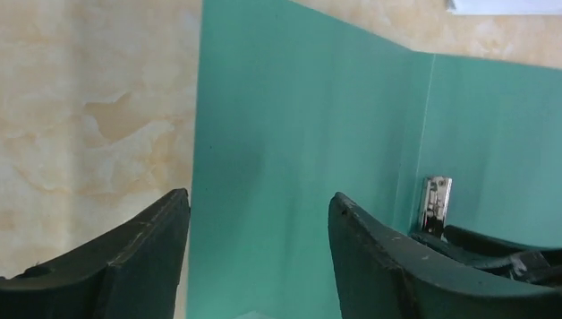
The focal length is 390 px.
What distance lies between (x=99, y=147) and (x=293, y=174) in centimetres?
12.9

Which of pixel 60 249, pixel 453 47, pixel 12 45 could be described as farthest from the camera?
pixel 453 47

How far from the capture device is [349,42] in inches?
11.16

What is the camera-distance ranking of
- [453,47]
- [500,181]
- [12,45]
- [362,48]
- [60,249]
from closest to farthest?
[12,45] < [60,249] < [362,48] < [453,47] < [500,181]

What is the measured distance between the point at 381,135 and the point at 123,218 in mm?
207

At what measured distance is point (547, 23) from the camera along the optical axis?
0.368 m

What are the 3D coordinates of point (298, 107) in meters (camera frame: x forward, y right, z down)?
(0.256, 0.011, -0.034)

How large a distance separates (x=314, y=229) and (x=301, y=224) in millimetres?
16

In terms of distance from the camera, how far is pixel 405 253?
0.295 ft

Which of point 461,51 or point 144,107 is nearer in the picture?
point 144,107

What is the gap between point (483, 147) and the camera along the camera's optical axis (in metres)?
0.368

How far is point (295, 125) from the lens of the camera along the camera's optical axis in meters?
0.257

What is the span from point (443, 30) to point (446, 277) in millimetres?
303

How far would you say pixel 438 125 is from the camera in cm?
34.6

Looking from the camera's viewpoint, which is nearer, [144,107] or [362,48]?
[144,107]

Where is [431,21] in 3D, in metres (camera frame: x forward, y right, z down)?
(0.321, 0.123, -0.113)

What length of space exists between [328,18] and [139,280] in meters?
0.234

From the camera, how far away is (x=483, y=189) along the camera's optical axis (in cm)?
37.8

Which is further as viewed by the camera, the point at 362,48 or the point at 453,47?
the point at 453,47

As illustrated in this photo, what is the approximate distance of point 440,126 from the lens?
346 mm

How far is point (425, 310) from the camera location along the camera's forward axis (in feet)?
0.209

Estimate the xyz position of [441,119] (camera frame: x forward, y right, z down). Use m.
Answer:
(0.345, 0.139, -0.035)

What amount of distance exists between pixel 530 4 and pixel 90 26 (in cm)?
36.4
